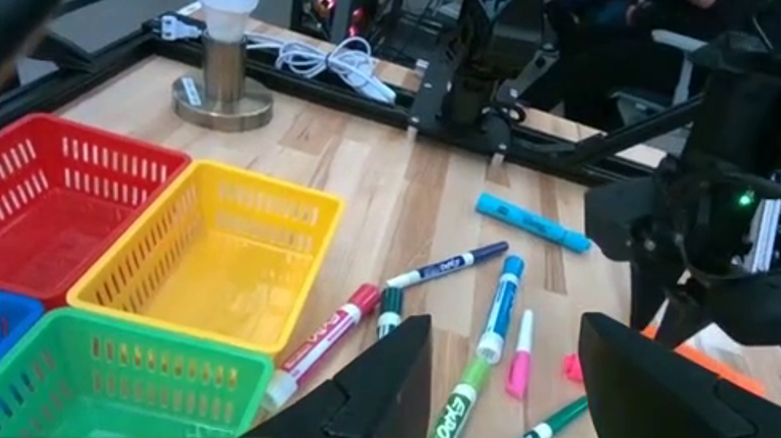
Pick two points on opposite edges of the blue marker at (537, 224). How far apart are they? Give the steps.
Real span ~ 12.2 cm
Edge pixels: (479, 201), (590, 246)
Span in pixels = sqrt((590 - 479)**2 + (246 - 201)**2) = 120 px
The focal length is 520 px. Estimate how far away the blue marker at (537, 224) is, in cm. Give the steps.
Distance = focal length * real span / span in pixels = 520 * 12.2 / 120 = 52.9 cm
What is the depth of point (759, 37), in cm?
26.9
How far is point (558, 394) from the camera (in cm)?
38.6
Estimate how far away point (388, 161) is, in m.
0.559
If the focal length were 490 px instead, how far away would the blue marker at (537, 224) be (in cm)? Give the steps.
Distance = focal length * real span / span in pixels = 490 * 12.2 / 120 = 49.8 cm
